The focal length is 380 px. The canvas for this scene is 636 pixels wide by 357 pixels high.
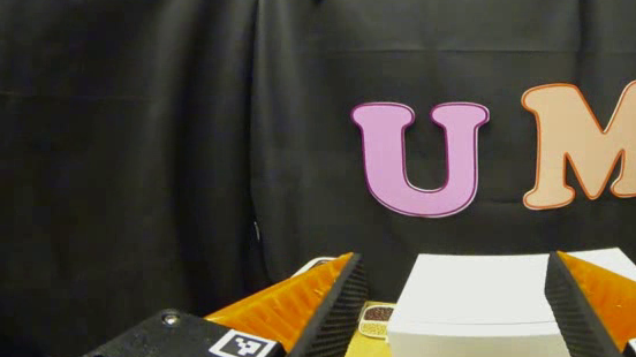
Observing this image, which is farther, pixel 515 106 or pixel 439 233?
pixel 439 233

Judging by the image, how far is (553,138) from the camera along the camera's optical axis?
611 millimetres

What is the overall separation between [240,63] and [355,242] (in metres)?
0.591

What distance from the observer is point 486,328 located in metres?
0.423

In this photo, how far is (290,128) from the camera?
0.933 m

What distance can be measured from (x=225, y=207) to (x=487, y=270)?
0.616 metres

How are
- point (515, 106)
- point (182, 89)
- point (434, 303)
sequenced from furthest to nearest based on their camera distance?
point (182, 89)
point (515, 106)
point (434, 303)

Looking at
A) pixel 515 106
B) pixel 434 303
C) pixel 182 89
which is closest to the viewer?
pixel 434 303

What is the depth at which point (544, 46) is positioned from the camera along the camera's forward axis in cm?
58.7

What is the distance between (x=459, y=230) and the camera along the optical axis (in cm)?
77.2

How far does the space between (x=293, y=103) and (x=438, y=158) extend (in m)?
0.396

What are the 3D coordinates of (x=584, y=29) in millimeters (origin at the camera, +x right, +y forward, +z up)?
(535, 545, 335)

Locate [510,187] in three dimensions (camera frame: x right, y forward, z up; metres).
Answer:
(0.391, 0.688, -0.033)

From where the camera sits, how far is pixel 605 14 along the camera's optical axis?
0.512 m

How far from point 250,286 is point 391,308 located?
1.217 feet

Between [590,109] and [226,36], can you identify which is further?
[226,36]

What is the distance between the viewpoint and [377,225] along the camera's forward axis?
893mm

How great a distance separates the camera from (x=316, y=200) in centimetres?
94.2

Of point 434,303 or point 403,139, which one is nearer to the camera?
point 434,303

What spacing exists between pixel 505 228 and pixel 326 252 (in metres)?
0.459

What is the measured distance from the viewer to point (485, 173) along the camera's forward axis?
0.708 m

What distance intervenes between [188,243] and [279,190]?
296mm

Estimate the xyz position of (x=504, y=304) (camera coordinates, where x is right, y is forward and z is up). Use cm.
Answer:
(24.8, 47.3, -22.8)
